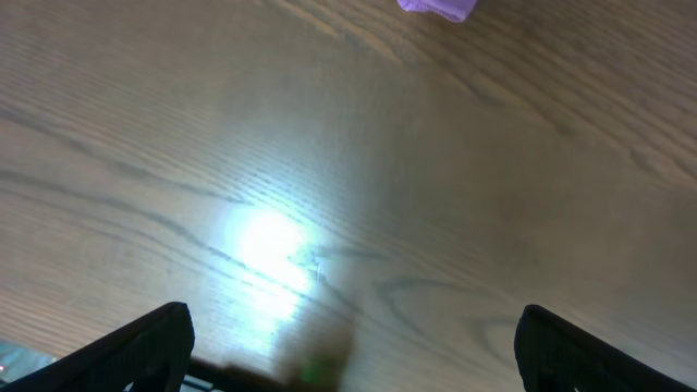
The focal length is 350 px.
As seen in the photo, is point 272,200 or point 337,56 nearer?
point 337,56

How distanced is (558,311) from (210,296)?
384mm

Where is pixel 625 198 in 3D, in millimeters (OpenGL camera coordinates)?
(277, -2, -354)

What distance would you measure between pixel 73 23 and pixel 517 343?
1.435 feet

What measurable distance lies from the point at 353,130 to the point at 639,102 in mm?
274

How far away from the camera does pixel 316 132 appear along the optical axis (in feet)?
1.14

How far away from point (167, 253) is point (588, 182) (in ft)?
1.46

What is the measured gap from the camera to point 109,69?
339mm

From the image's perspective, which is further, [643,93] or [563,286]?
[563,286]

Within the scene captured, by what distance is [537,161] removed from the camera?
13.70 inches

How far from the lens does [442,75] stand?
33.2 centimetres

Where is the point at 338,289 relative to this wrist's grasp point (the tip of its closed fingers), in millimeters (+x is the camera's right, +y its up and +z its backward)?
(-14, -67, -290)

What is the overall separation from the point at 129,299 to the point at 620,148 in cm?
54.3

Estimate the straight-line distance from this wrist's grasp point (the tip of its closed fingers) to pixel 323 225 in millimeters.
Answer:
275

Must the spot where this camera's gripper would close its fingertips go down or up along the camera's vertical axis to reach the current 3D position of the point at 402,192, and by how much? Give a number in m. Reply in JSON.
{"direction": "up", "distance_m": 0.039}

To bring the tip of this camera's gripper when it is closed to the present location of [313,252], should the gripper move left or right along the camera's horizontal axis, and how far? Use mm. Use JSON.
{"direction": "left", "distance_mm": 40}

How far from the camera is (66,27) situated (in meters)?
0.33

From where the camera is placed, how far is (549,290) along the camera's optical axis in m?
0.38

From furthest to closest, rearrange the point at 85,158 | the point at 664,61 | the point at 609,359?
the point at 85,158 > the point at 664,61 > the point at 609,359

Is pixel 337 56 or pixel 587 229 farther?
pixel 587 229

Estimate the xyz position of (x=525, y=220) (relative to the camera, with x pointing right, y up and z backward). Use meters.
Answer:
(0.179, -0.024, -0.362)

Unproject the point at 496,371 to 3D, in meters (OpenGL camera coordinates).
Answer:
(0.166, -0.201, -0.404)

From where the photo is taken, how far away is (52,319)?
406 mm

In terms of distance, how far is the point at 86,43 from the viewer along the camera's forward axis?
0.33m

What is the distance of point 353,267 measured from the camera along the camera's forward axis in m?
0.38

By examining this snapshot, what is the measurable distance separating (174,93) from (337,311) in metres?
0.28

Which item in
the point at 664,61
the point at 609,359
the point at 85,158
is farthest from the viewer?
the point at 85,158
